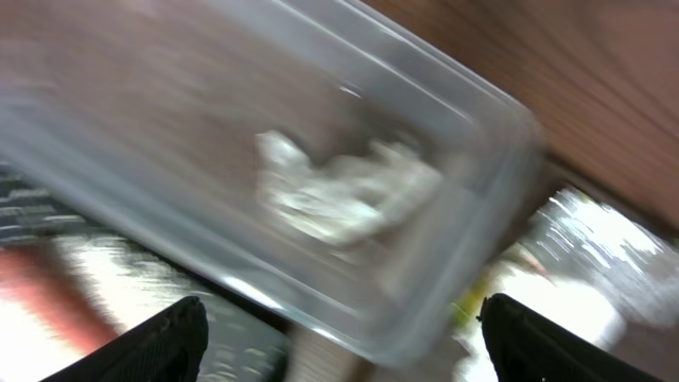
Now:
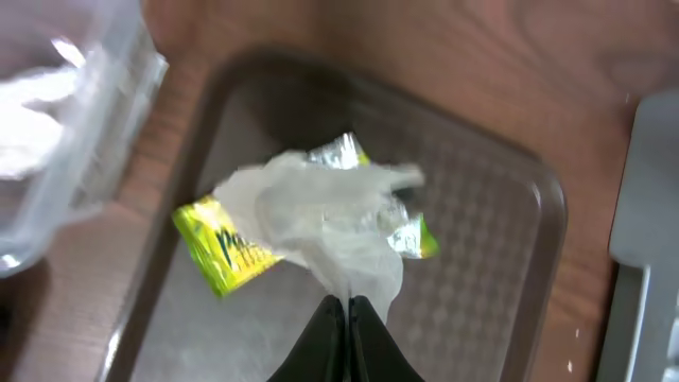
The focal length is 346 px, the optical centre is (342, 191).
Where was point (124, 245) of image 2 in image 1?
[371, 300]
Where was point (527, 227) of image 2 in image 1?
out of view
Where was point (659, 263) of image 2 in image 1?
out of view
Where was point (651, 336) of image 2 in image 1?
out of view
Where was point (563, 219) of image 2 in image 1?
out of view
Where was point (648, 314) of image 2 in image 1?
out of view
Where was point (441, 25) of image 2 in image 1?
out of view
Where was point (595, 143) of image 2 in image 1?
out of view
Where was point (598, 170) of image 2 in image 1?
out of view
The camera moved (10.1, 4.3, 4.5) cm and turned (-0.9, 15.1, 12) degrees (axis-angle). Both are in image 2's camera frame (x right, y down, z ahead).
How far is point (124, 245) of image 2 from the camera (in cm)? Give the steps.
In image 1: (371, 300)
Lens distortion: small
Corrected for the turn = (371, 300) rotated by (0.9, -15.1, -12) degrees = (302, 296)
Parallax in x = 302 − 124 = 178 px
Pixels from centre = 302 − 342 = -40 px
Depth = (focal length × move right − pixels from centre × move ahead) ÷ parallax = (346 × 10.1 − (-40) × 4.5) ÷ 178 = (3494.6 − (-180)) ÷ 178 = 3674.6 ÷ 178 = 20.6 cm
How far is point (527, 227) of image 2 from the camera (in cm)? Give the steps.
In image 1: out of view, so can't triangulate
Depth by eye ≈ 29.4 cm
